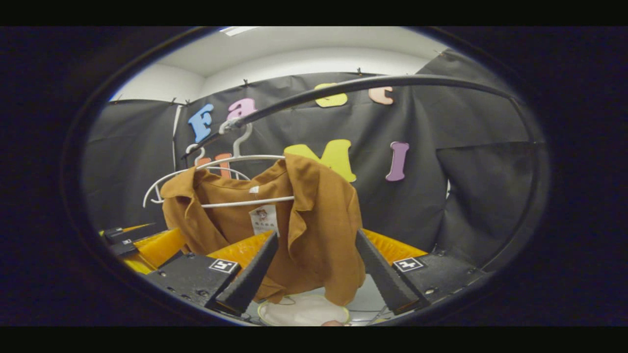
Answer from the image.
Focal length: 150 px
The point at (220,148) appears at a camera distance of 75 centimeters.
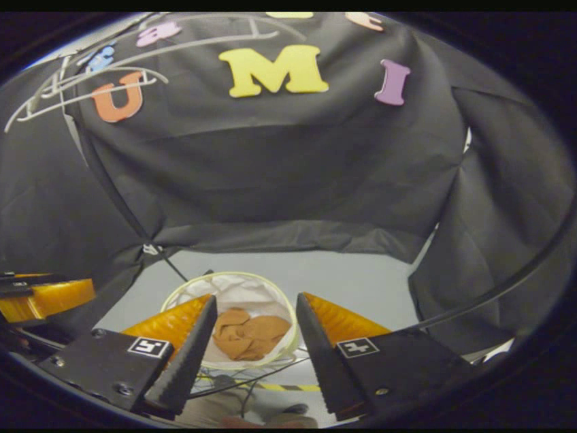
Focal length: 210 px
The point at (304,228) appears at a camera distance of 116 centimeters.
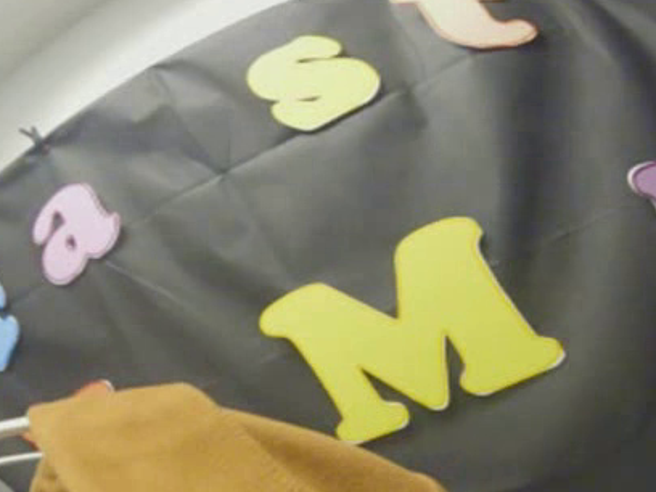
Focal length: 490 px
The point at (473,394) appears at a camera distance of 63 centimeters.
